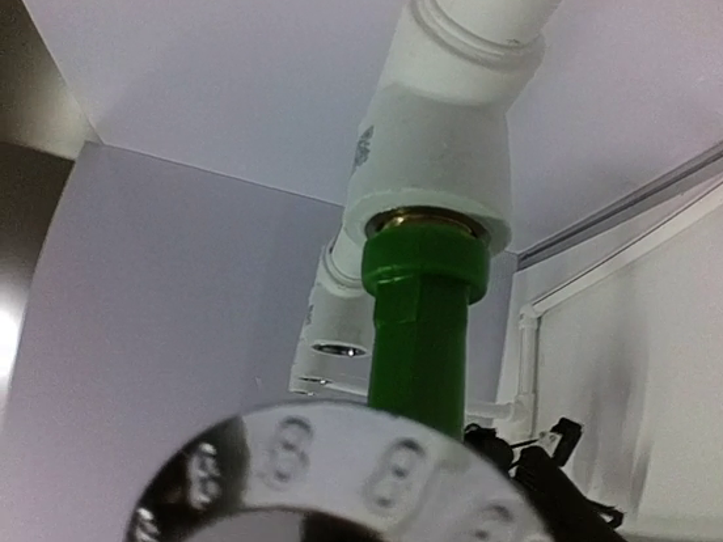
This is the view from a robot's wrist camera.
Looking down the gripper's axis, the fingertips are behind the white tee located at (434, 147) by 2.7 centimetres.
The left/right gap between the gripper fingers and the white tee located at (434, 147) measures 0.3 centimetres right.
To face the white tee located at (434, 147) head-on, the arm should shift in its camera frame up.
